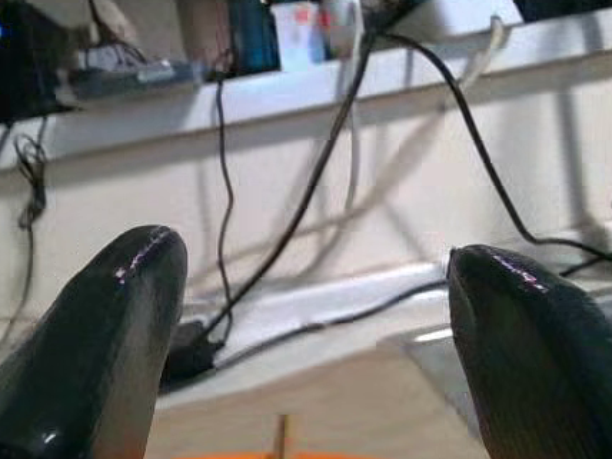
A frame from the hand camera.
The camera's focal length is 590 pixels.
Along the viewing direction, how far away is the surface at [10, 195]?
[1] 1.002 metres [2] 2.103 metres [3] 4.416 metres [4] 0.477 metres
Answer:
4
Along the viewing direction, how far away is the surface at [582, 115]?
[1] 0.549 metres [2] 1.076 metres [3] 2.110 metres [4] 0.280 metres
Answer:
1
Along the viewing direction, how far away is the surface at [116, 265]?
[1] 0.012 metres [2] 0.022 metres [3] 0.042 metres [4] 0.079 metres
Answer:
4
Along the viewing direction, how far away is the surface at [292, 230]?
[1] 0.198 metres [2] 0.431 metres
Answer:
2
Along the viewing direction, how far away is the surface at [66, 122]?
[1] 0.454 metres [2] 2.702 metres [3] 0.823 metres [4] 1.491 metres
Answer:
1
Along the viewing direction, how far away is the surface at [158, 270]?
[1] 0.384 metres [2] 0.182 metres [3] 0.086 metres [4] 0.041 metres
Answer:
3
